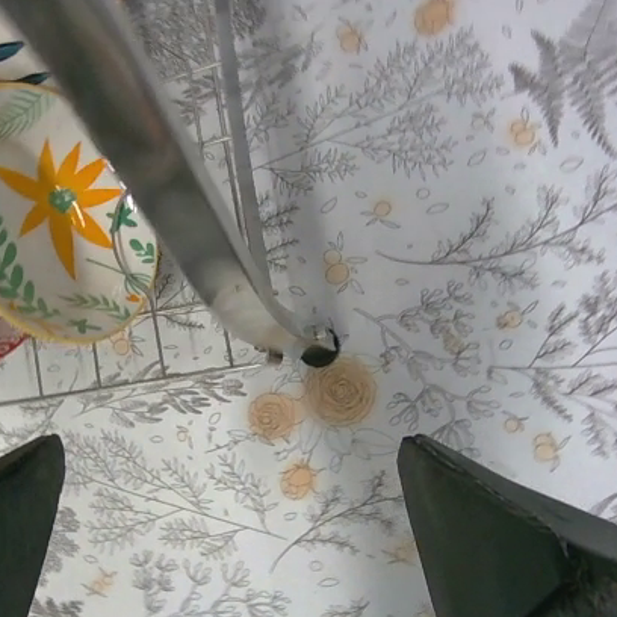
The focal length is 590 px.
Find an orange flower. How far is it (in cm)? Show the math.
Location: (62, 195)
Endpoints: (22, 228), (100, 189)
Apparent span = sqrt((100 - 22)^2 + (228 - 189)^2) = 87 px
True span: about 4.7 cm
Depth = focal length * true span / apparent span = 590 * 4.7 / 87 = 31.9 cm
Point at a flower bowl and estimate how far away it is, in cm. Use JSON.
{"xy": [41, 233], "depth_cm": 31.8}
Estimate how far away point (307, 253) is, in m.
0.337
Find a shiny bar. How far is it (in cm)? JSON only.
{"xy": [82, 34], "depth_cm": 11.1}
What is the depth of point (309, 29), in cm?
33.9
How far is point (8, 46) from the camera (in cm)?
25.8
